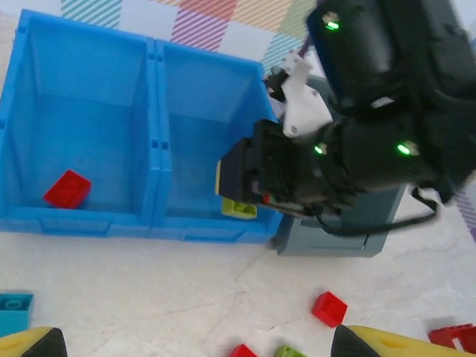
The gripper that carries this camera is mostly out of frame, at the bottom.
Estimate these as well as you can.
the red brick at (66, 188) left/right of gripper - Left.
fingertips to the red brick at (66, 188) along approach axis - 12 in.
